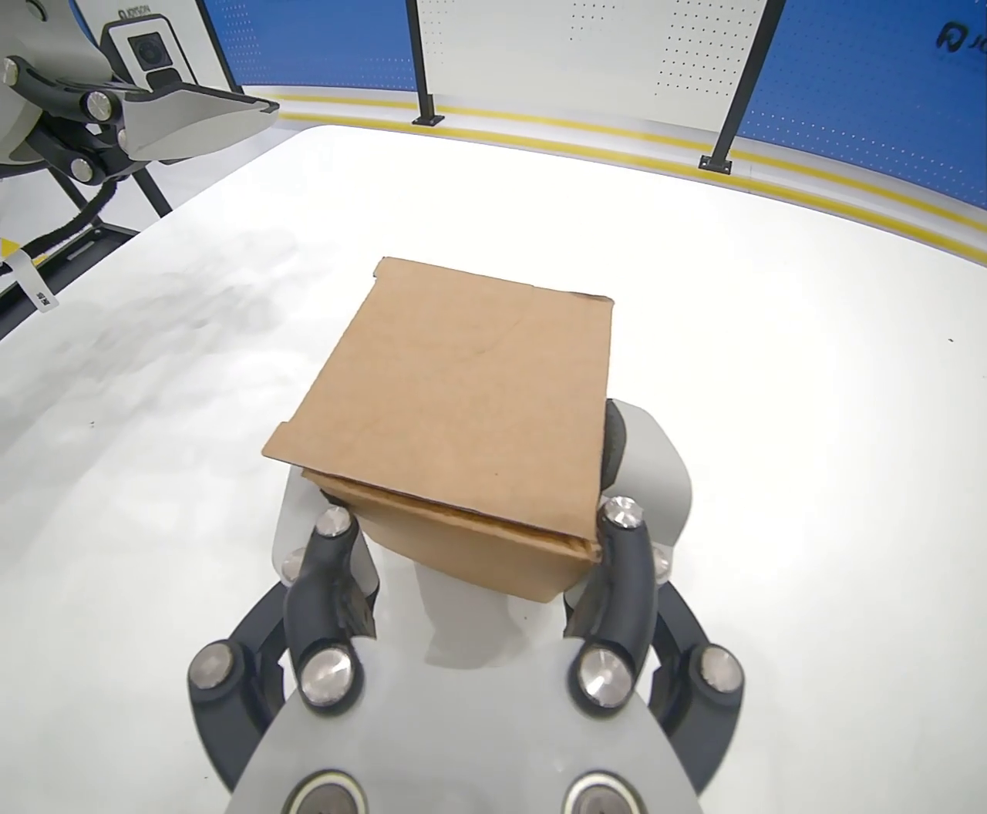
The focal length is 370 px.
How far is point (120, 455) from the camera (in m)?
0.205
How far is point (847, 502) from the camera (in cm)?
17.2
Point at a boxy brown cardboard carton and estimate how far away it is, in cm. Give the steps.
Location: (463, 401)
Edge pixels: (303, 399), (601, 455)
Span in the image = sqrt((601 - 303)**2 + (455 - 399)**2) = 303 px
Actual span ~ 7.6 cm
Distance from the camera = focal length * actual span / span in the image = 370 * 7.6 / 303 = 9.3 cm
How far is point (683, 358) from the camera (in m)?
0.228
